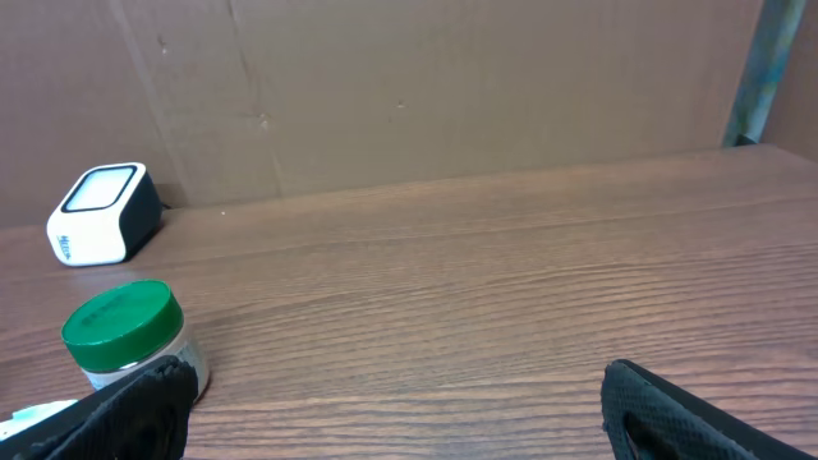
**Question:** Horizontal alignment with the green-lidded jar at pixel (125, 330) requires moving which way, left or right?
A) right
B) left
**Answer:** B

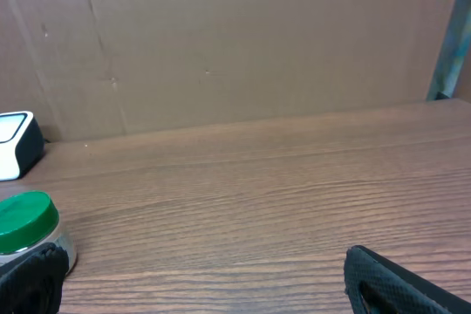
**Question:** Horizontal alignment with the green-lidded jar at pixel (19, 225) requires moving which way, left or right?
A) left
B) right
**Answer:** A

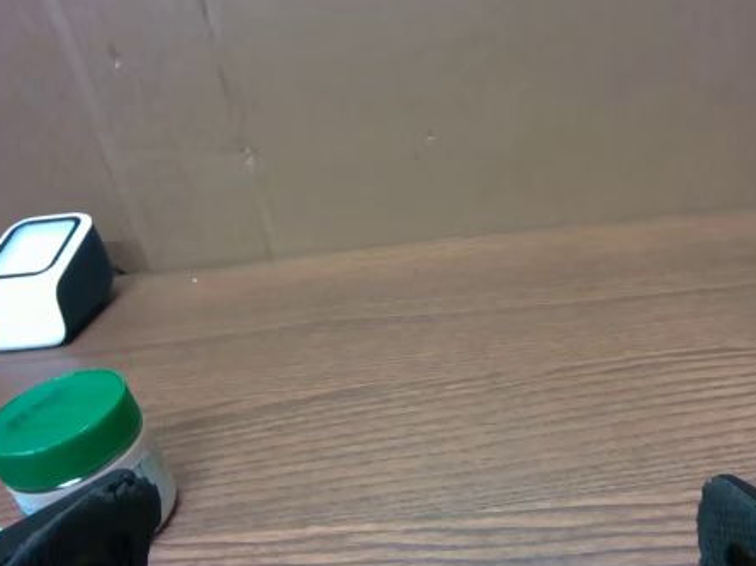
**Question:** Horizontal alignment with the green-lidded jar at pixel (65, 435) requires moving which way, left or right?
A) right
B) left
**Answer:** B

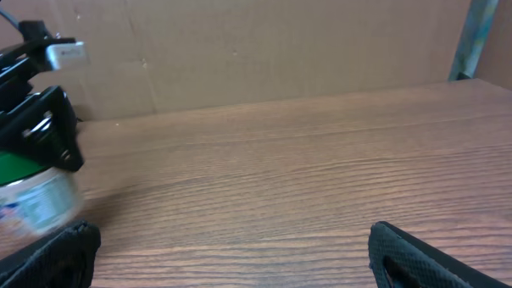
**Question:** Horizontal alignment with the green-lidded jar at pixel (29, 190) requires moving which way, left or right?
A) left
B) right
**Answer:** A

